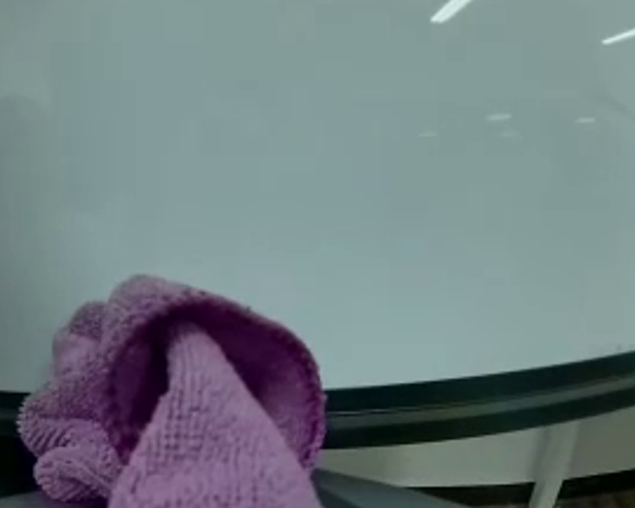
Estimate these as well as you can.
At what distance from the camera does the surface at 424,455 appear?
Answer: 81.2 centimetres
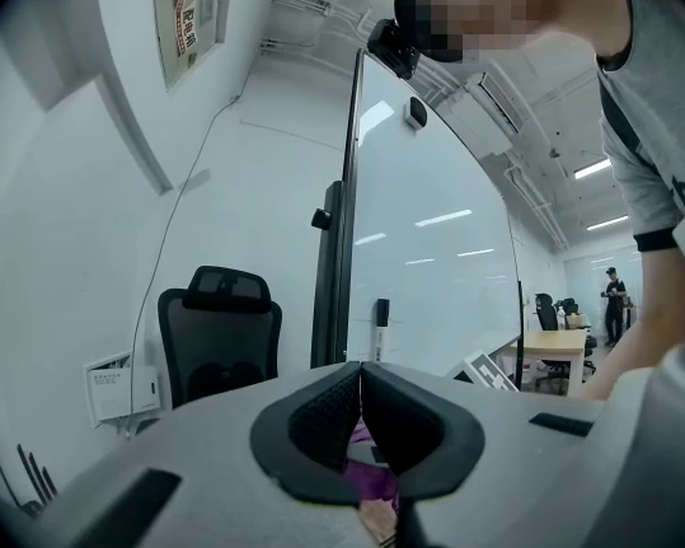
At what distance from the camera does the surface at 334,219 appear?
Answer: 24.1 centimetres
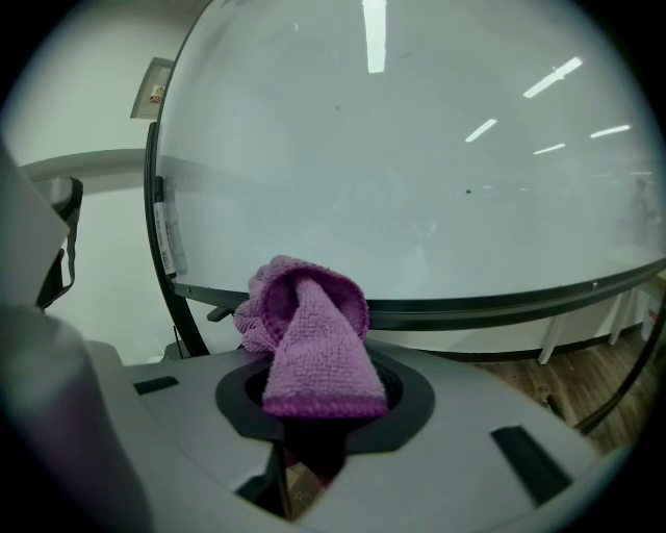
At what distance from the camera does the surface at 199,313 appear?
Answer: 73.8 centimetres
